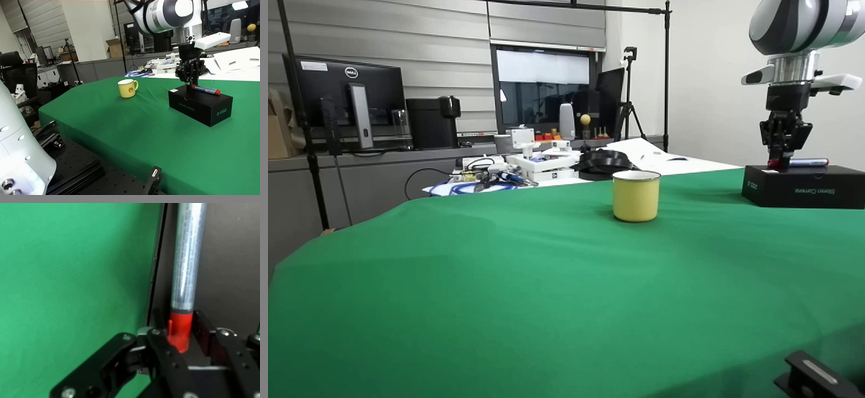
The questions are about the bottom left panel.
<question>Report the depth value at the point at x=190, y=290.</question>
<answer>0.143 m</answer>
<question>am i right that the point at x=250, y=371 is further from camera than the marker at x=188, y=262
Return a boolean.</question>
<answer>false</answer>
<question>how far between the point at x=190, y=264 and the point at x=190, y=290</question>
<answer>0.019 m</answer>
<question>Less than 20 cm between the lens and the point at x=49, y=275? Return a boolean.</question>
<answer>false</answer>
